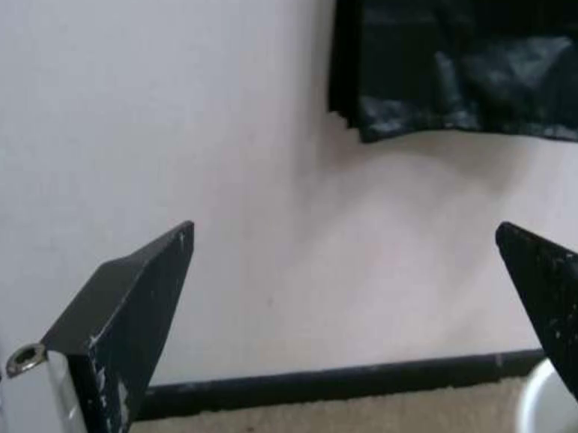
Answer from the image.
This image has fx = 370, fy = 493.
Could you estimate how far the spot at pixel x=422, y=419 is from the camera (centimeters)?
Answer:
~59.2 centimeters
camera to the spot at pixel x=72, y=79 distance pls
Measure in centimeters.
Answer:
~38.0 centimeters
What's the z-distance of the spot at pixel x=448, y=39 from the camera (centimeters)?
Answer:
~34.3 centimeters
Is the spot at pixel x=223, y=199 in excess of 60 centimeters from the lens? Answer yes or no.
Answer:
No
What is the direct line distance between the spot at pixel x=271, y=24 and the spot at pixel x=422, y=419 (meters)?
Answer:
~0.516 meters
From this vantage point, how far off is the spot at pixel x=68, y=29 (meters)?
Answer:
~0.362 meters
